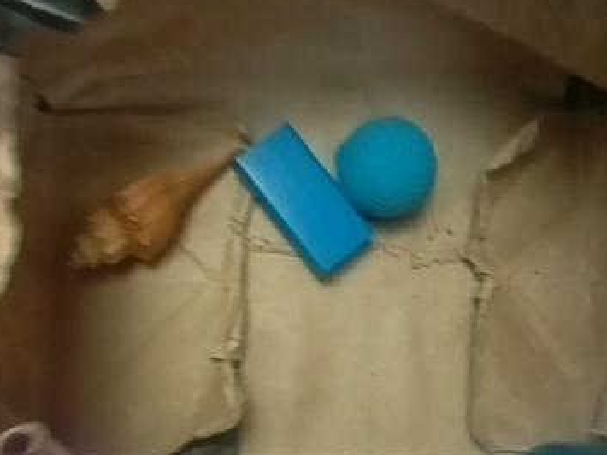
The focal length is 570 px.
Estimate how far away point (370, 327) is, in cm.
24.6
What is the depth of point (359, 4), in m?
0.23
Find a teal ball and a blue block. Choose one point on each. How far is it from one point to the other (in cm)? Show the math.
Teal ball: at (388, 159), depth ≈ 21.5 cm
Blue block: at (281, 171), depth ≈ 23.5 cm
Gap across the image ≈ 4.1 cm
Depth gap = 23.5 − 21.5 = 2.0 cm
Distance = √(gap across the image² + depth gap²) = √(4.1² + 2.0²) = 4.6 cm
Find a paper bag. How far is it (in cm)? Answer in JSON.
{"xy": [585, 288], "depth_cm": 24.2}
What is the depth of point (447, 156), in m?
0.25
